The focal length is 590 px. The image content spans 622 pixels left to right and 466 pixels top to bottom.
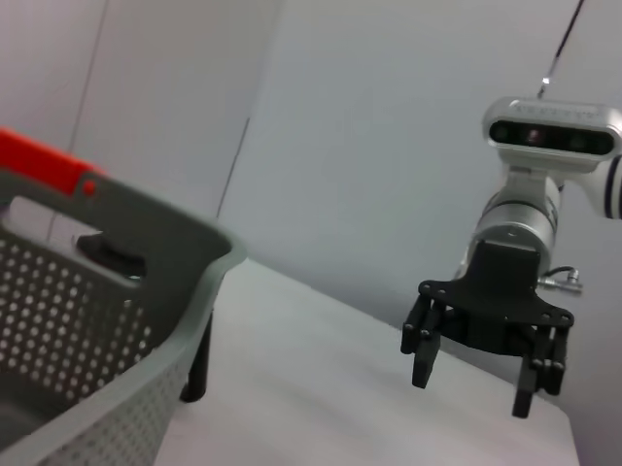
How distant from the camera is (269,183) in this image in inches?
35.86

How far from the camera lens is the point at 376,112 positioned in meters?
0.848

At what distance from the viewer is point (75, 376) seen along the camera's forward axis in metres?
0.406

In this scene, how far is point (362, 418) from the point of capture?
1.942 ft

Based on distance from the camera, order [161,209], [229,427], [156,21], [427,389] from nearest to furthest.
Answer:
1. [161,209]
2. [229,427]
3. [156,21]
4. [427,389]

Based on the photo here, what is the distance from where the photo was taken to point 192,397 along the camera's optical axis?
0.479 m

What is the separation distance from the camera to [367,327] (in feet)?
2.721

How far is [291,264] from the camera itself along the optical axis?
36.62 inches

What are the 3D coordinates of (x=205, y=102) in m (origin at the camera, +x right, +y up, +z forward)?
(-0.130, 0.176, 0.772)

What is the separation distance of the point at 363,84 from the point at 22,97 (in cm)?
48.3

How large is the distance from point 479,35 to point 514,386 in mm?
480

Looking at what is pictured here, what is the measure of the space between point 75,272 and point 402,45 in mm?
588

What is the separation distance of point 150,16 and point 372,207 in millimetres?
416

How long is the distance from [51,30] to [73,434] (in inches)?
15.74

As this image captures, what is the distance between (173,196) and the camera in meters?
0.794

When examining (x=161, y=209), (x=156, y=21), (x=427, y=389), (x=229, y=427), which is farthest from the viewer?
(x=427, y=389)

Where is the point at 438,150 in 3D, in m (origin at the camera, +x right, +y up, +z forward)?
(0.189, 0.123, 0.838)

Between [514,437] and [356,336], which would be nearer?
[514,437]

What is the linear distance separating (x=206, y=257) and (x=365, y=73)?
0.554m

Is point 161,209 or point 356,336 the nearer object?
point 161,209

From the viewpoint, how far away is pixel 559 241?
2.677ft

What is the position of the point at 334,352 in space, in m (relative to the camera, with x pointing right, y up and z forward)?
(0.036, -0.139, 0.712)

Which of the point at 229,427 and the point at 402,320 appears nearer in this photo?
the point at 229,427
